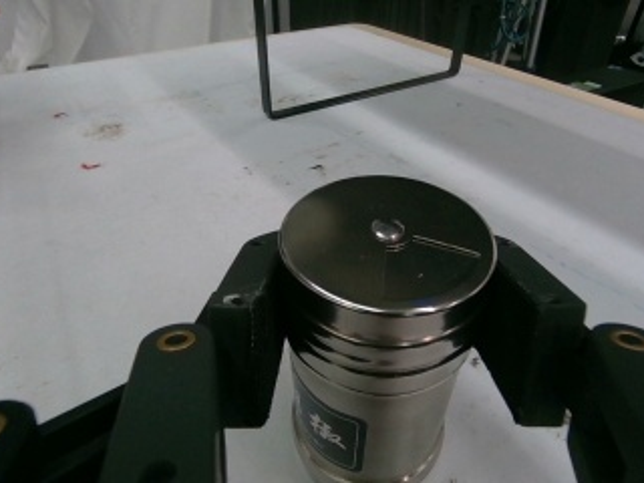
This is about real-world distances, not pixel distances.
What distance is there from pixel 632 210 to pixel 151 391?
0.844 ft

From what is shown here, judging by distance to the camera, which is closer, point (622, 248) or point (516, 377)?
point (516, 377)

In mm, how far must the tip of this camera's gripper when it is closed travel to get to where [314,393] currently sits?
43

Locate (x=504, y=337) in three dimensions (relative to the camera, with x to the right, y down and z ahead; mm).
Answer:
(33, 17, 77)

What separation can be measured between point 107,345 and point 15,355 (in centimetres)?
3.1

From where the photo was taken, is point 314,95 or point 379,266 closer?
point 379,266

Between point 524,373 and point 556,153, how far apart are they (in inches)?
9.97

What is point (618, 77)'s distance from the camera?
145.6cm

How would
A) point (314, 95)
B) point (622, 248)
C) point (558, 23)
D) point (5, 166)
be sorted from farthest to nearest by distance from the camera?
point (558, 23), point (314, 95), point (5, 166), point (622, 248)

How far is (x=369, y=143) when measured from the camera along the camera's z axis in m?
0.290

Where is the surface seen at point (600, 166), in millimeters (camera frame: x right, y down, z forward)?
(175, -47, 267)

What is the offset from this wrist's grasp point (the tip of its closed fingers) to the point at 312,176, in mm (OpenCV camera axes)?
(-17, -44, 144)

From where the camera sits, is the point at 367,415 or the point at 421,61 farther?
the point at 421,61

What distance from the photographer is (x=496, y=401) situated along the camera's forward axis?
0.462 feet

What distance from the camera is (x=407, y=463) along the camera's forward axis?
0.086 m

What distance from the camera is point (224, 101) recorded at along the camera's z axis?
0.351m

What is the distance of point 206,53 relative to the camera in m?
0.458

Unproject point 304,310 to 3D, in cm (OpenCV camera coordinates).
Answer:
(-0.3, 1.0, 6.6)

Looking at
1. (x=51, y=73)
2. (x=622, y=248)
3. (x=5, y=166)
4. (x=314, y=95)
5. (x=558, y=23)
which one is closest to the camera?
(x=622, y=248)

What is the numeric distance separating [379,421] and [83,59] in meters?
1.779

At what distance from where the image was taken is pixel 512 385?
2.97 inches

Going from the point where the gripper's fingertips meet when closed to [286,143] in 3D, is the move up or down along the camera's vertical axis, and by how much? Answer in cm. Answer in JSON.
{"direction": "up", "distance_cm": 7.1}

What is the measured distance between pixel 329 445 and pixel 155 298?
0.389 ft

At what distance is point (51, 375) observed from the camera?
0.151 metres

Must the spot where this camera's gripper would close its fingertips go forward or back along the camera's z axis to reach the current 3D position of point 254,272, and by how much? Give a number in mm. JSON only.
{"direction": "back", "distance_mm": 34}

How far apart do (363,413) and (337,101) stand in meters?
0.306

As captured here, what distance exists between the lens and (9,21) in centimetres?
132.9
